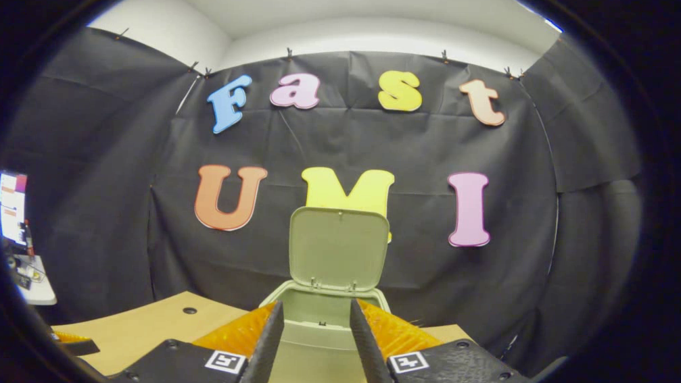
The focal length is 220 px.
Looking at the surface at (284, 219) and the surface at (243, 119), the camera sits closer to the surface at (284, 219).
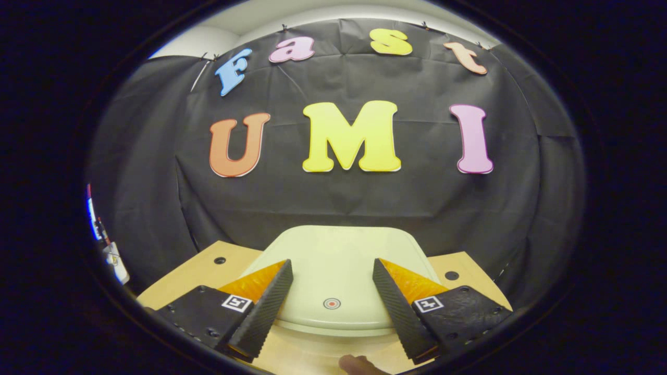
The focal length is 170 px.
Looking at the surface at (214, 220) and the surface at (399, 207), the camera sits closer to the surface at (399, 207).
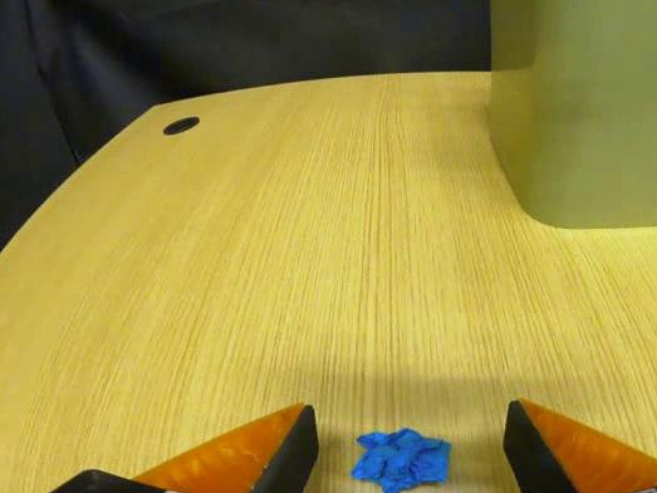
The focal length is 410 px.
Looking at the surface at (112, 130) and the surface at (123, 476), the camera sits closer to the surface at (123, 476).
